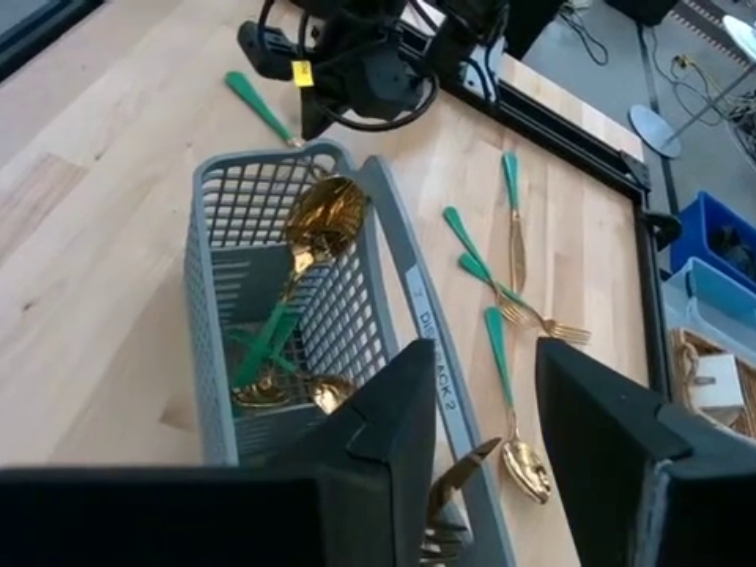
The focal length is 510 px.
**From the camera's view, if the gripper moved a little leftward, would the space between it and the spoon located at (522,459) get smaller or larger?**
larger

**For 'the gripper does not have the spoon located at (522,459) on its ___ side' to be accurate in the camera view, which word goes in the blank, right or left?**
left

